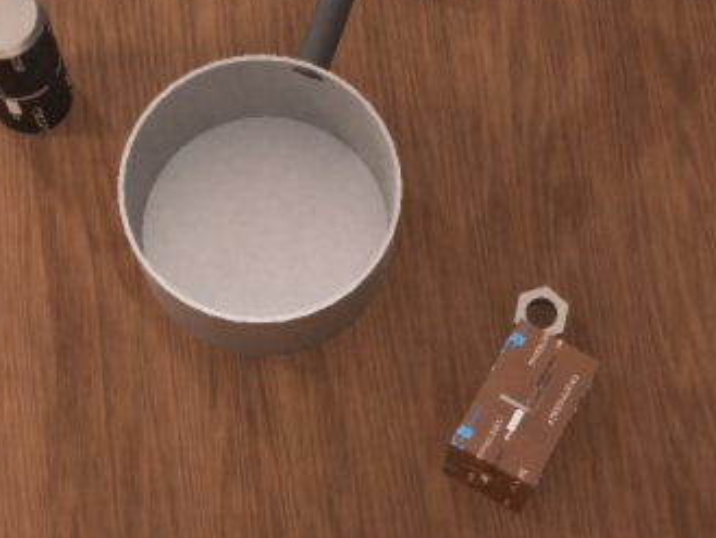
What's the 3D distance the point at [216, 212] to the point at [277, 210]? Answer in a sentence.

The point at [216, 212] and the point at [277, 210] sit about 0.04 m from each other.

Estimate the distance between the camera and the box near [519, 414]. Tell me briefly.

The box near [519, 414] is at a depth of 1.12 m.

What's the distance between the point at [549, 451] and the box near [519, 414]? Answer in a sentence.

Measured in 3D, the distance from the point at [549, 451] to the box near [519, 414] is 0.03 m.

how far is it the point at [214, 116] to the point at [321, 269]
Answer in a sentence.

In the real scene, the point at [214, 116] and the point at [321, 269] are separated by 0.12 m, point to point.

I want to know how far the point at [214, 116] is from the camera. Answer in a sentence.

The distance from the camera to the point at [214, 116] is 1.25 m.

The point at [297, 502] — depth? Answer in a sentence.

Along the camera's viewing axis, the point at [297, 502] is 1.20 m out.

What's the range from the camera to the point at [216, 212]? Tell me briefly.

The point at [216, 212] is at a depth of 1.25 m.

